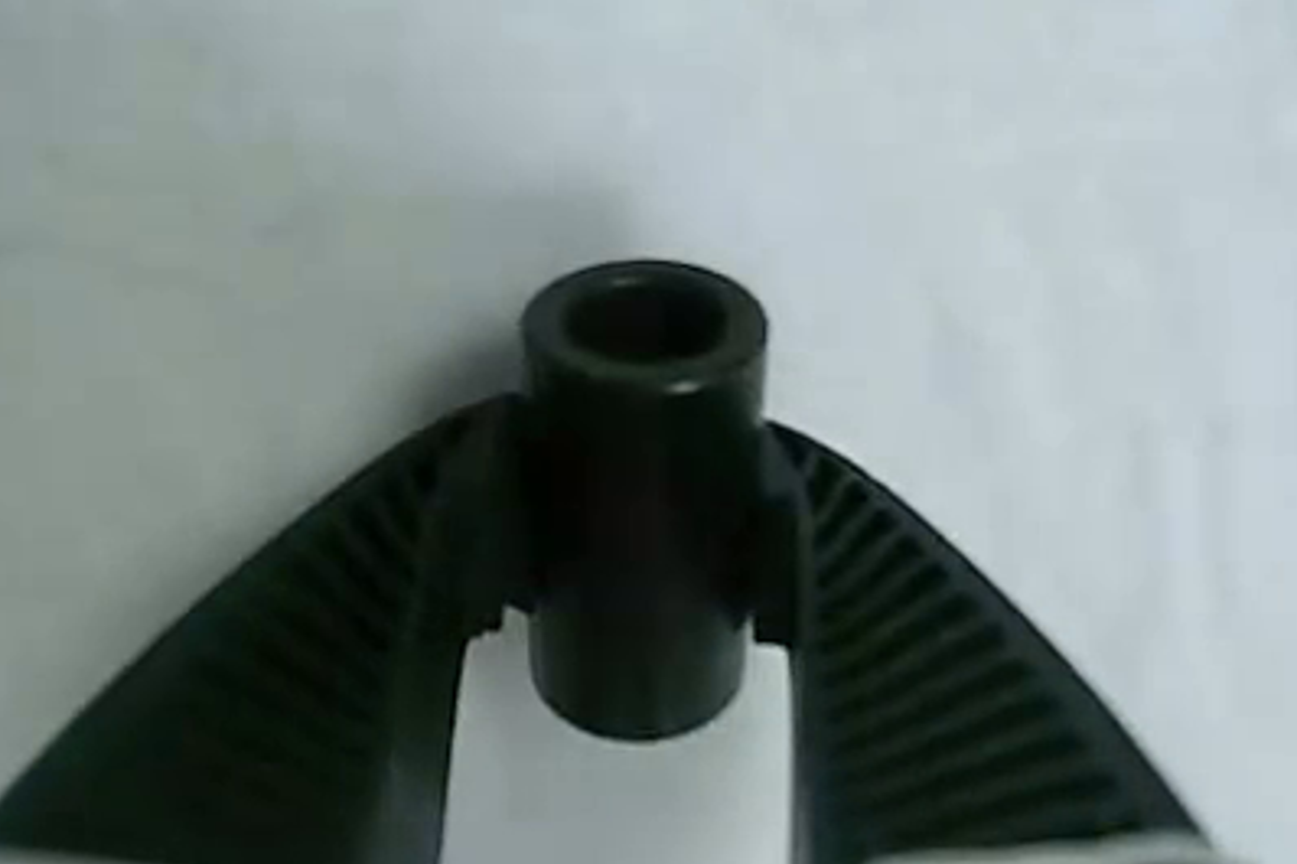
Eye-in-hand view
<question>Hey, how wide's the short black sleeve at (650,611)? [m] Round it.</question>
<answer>0.02m</answer>
